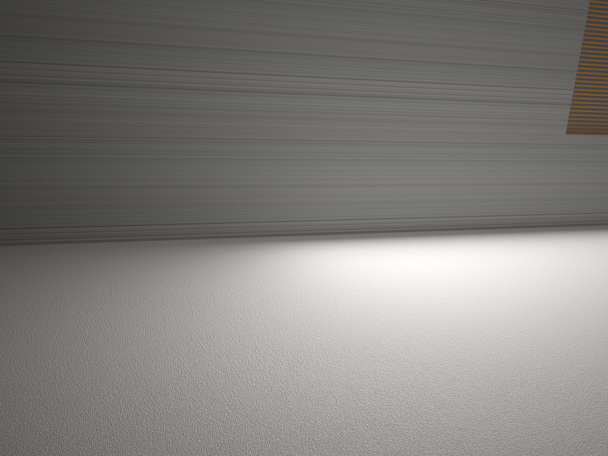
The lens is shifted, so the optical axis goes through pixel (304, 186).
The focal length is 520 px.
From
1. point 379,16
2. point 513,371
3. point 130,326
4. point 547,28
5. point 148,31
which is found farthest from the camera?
point 547,28

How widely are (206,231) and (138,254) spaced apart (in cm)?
43

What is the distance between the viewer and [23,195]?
9.08 ft

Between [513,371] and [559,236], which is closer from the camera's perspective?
[513,371]

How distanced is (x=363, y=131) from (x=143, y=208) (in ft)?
4.45

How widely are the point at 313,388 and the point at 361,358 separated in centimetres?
27

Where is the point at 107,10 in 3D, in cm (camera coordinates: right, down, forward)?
(-99, -88, 265)

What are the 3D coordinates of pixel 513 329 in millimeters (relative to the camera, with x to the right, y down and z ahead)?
(898, 615, 2253)

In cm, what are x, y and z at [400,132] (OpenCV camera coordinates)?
(60, -33, 324)

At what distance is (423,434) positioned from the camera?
1.59 meters

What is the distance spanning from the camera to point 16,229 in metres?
2.80

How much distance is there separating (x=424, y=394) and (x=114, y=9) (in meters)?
2.28

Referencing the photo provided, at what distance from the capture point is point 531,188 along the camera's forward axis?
360 centimetres

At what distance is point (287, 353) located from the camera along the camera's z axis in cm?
197

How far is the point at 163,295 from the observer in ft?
7.75

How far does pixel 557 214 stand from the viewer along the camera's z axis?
12.2 ft

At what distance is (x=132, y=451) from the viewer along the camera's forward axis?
1.45 metres

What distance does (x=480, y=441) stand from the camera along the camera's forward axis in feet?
5.16

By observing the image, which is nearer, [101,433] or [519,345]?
[101,433]

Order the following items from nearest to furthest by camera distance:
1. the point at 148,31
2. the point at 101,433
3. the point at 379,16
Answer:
1. the point at 101,433
2. the point at 148,31
3. the point at 379,16

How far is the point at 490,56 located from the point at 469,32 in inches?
8.6

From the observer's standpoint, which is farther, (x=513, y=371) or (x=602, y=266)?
(x=602, y=266)

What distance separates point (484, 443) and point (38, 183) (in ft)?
7.92
